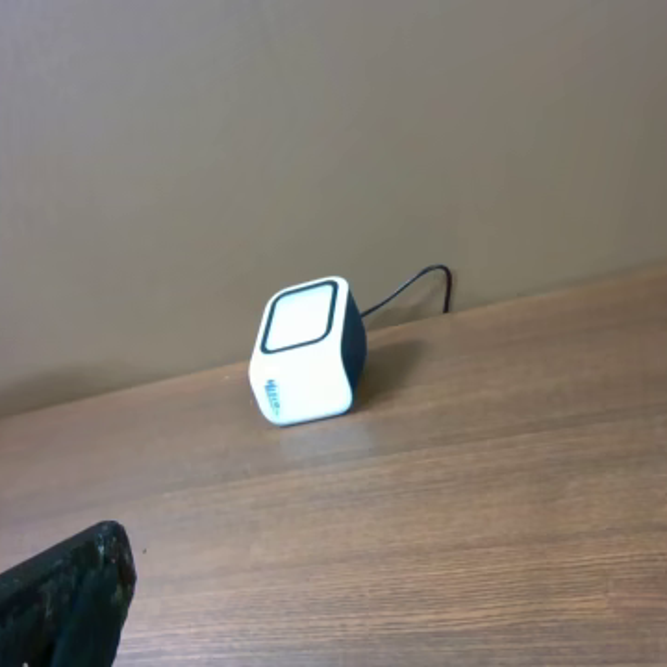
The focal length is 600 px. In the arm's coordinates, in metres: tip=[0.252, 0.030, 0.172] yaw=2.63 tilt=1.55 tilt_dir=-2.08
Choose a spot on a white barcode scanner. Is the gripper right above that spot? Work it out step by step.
White barcode scanner: at (310, 343)
Spot straight below the gripper: below the image
Error right in the image ≈ -0.143 m
Error up in the image ≈ 0.394 m
Image right, in the arm's axes = (cos(yaw), sin(yaw)) = (cos(2.63), sin(2.63)) = (-0.872, 0.490)
Image up, in the arm's axes = (-sin(yaw), cos(yaw)) = (-0.490, -0.872)
Move = error right × image right + error up × image up = -0.143 × (-0.872, 0.490) + 0.394 × (-0.490, -0.872) = (-0.068, -0.414) m
New position = tip + move = (0.252, 0.030) + (-0.068, -0.414) = (0.184, -0.384) m
Distance to move = √((-0.068)² + (-0.414)²) = 0.420 m
Lined up (within 0.02 m)? 0.420 ≥ 0.02, so no
